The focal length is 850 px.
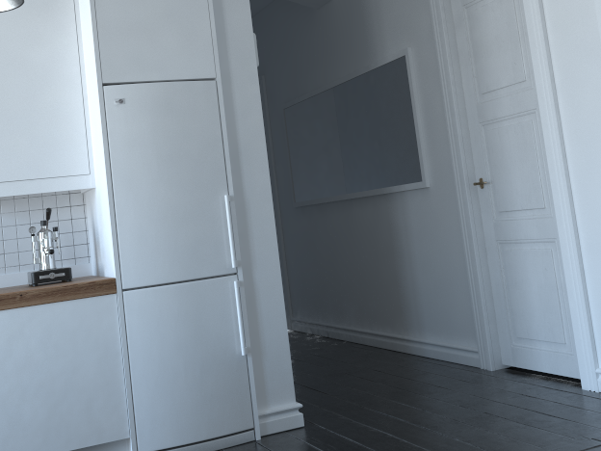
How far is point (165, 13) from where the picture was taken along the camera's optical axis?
166 inches

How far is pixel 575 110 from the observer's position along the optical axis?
4.28 meters

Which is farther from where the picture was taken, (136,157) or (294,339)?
(294,339)

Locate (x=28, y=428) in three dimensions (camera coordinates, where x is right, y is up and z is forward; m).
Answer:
(-1.21, -0.89, 3.93)

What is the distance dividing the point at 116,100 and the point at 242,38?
78 centimetres

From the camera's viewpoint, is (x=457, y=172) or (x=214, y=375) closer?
(x=214, y=375)

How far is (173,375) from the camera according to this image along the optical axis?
4.16 m

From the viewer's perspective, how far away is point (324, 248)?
24.3 ft

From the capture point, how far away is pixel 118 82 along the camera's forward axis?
412cm

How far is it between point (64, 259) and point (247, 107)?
4.27 feet

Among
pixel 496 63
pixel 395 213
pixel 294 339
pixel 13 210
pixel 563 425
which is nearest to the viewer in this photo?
pixel 563 425

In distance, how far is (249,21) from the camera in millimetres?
4463

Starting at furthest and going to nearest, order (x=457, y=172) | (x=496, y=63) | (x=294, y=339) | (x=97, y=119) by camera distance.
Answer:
1. (x=294, y=339)
2. (x=457, y=172)
3. (x=496, y=63)
4. (x=97, y=119)

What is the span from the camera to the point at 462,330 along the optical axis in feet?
18.2

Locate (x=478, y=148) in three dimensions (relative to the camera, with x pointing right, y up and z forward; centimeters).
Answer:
(110, 47, 519)

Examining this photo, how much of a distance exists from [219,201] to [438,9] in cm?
202

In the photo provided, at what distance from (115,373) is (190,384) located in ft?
1.18

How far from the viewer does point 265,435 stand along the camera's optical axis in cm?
440

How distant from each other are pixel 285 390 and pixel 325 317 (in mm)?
3094

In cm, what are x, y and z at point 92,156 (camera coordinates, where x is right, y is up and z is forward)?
(-107, 36, 437)

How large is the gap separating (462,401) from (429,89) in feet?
6.69

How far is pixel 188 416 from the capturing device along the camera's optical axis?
13.7ft

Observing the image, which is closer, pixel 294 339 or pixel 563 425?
pixel 563 425
